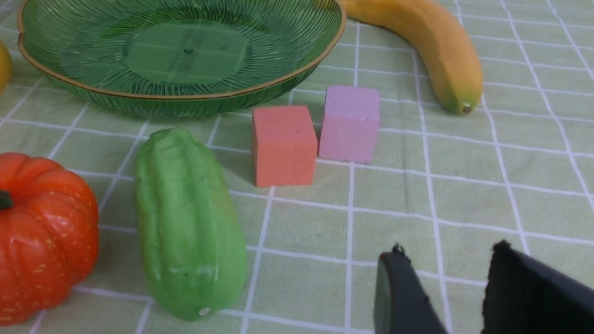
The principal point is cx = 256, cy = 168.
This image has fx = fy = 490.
How many inches is the banana from the camera along each axis? The axes are x forward, y right, z down; give signed x, y, z. -> (17.2, 4.5, -5.6)
Provide the 3D position vector of the small orange pumpkin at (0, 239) in the camera's frame, axes x forward, y right, z down, in inches. -> (8.0, -4.1, 1.1)
What is the position of the gourd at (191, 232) expressed in the camera frame? Axes: x forward, y right, z down. Answer in inches. -> (8.8, -1.2, 1.1)
